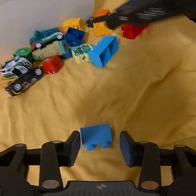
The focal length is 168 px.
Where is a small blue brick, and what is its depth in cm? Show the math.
Location: (96, 136)
Endpoints: (95, 125), (98, 146)
Size in pixels = sqrt((98 - 95)**2 + (146 - 125)**2) = 21 px
True size ~ 2.2 cm
Distance from the camera = focal length * true size / size in pixels = 168 * 2.2 / 21 = 17.6 cm
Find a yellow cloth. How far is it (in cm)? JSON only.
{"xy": [144, 94], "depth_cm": 20.7}
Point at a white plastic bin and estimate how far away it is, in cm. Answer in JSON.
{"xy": [32, 11], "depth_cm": 23.4}
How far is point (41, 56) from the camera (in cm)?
24.4
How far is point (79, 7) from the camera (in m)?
0.29
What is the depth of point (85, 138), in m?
0.17
